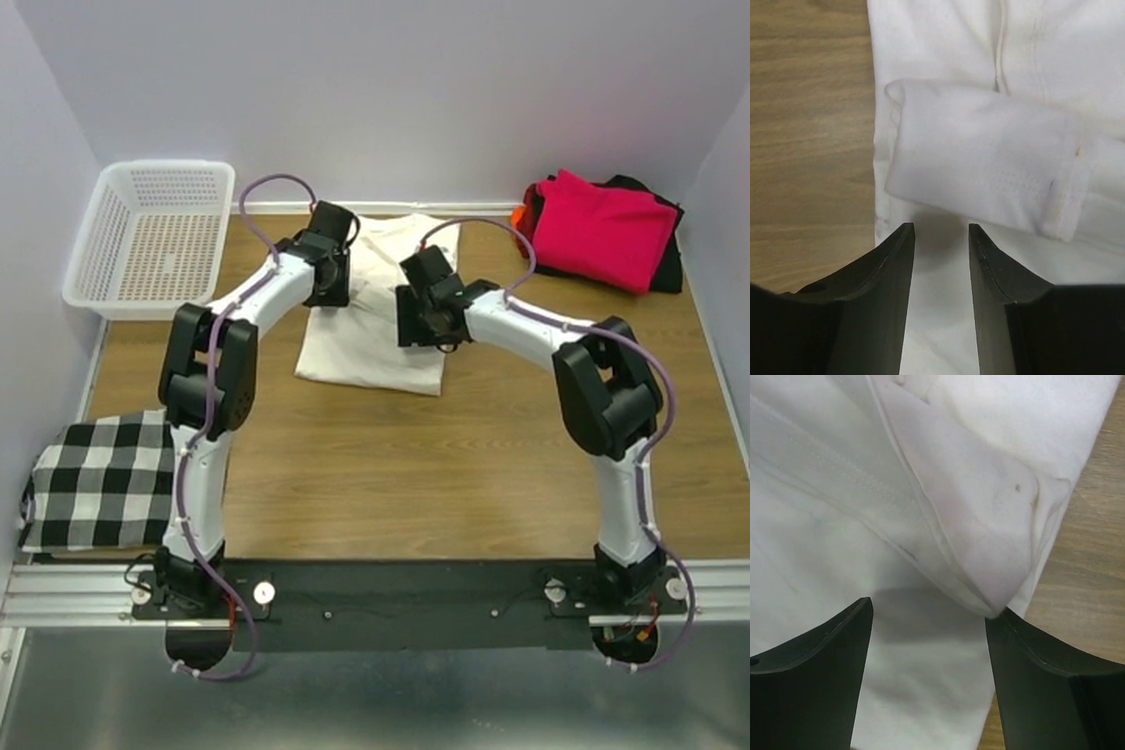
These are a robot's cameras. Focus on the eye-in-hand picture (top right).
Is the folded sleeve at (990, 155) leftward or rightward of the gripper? Right
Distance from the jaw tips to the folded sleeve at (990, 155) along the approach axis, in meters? 0.03 meters
